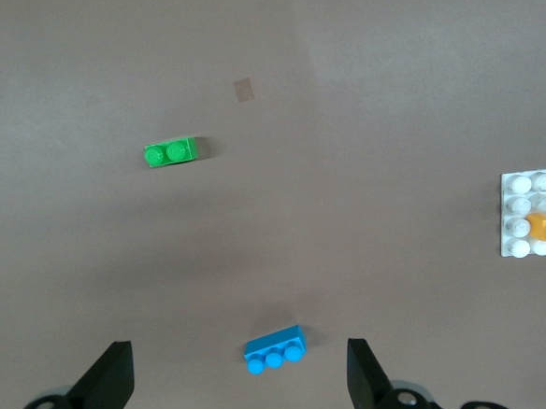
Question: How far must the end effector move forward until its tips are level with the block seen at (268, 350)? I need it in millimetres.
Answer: It's 383 millimetres.

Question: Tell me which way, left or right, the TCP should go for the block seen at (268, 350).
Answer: Right, no doubt.

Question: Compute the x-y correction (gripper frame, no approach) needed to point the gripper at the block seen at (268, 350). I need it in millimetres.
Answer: You'd move 16 millimetres to the right and 192 millimetres down.

